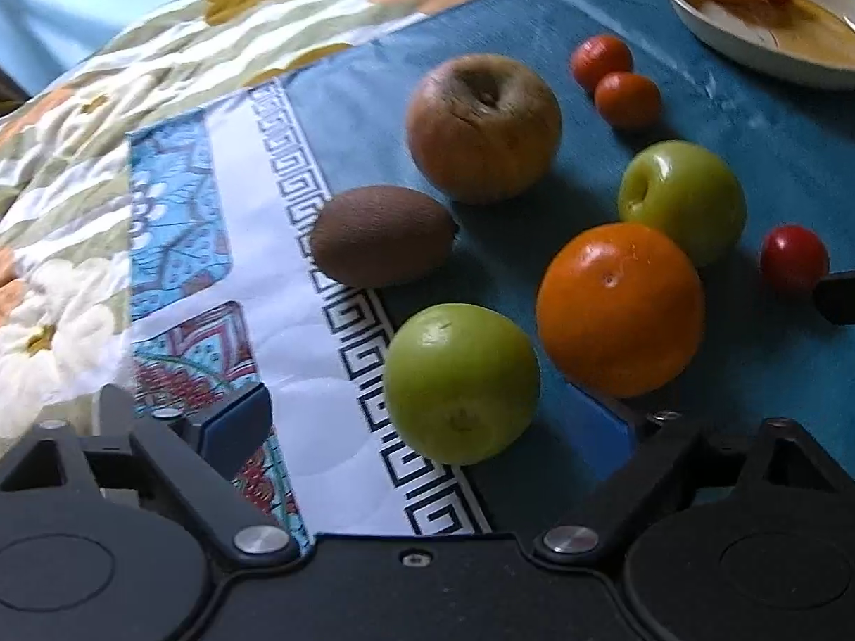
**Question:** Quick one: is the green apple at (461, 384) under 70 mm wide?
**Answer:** Yes

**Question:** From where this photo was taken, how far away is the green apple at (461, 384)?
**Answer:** Roughly 15.2 cm from the viewpoint.

